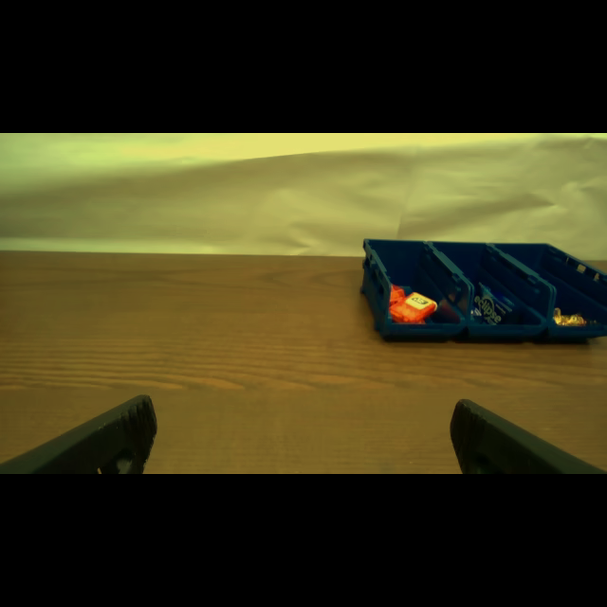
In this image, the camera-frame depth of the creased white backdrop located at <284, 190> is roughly 0.553 metres.
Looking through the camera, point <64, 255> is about 0.596 metres away.
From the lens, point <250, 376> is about 0.338 metres away.
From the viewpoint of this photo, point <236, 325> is 0.417 metres away.
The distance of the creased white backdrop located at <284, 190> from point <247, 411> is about 0.402 metres.
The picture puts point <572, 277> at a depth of 0.433 metres.
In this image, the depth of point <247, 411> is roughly 0.299 metres.
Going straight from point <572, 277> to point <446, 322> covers 0.210 metres.
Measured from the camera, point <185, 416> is 0.292 metres away.
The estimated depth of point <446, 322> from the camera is 0.398 metres.
